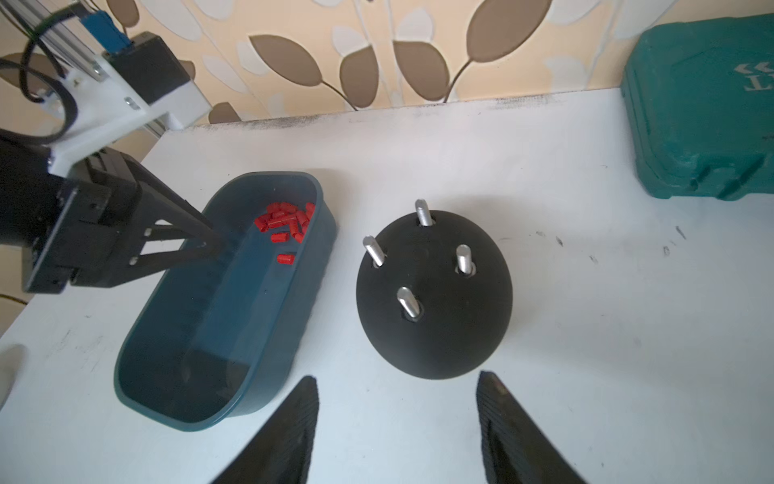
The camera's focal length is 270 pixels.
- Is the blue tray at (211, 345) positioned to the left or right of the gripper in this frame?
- left
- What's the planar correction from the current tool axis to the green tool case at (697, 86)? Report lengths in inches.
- right 11.0 inches, up 3.6 inches
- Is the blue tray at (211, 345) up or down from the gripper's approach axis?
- down
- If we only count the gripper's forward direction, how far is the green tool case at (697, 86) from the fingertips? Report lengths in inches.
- 8.7 inches
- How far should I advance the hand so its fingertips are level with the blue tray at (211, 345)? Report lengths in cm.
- 16.8 centimetres
